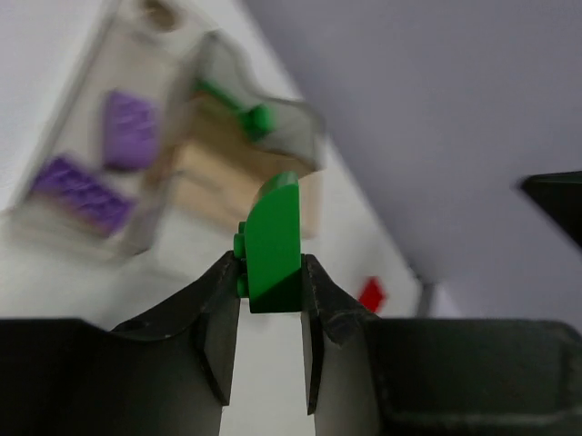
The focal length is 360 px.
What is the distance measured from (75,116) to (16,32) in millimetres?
74

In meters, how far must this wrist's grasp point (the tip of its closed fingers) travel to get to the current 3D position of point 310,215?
0.36

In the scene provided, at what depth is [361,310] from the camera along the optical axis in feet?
0.29

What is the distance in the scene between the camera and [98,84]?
321 millimetres

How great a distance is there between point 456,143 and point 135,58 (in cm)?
43.9

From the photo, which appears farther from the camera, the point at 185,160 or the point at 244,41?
the point at 244,41

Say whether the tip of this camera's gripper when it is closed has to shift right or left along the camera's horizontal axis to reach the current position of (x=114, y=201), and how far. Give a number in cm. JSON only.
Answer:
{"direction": "left", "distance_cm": 12.4}

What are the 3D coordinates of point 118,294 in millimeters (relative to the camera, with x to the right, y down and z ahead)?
(-134, 59, 287)

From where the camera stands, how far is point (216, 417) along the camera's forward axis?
3.61 inches

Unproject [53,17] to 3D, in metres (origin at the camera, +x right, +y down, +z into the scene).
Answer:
(-0.199, -0.175, 0.304)

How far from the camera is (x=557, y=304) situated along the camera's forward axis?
628 millimetres

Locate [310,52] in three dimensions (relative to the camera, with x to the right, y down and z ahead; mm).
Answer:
(39, -247, 519)

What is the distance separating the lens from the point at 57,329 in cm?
3.5

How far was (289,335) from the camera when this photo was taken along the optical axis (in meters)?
0.42

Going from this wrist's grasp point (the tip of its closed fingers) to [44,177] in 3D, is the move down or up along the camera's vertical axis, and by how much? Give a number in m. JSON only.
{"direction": "up", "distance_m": 0.047}

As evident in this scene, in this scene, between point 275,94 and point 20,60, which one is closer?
point 20,60

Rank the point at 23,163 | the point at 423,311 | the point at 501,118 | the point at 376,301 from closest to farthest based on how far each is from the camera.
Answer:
the point at 23,163, the point at 501,118, the point at 376,301, the point at 423,311

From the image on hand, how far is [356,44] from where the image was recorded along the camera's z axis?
1.608ft

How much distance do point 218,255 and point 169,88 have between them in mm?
174

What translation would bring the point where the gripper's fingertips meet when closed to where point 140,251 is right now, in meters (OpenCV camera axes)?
(-0.103, 0.006, 0.119)

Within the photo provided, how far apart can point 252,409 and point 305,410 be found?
80 mm

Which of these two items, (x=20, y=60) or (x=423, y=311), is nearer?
(x=20, y=60)

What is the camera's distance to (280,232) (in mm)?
124

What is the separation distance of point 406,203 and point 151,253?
17.53 inches

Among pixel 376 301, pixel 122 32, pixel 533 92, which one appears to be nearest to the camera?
pixel 122 32

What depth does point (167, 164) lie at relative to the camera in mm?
290

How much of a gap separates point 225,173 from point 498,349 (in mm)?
380
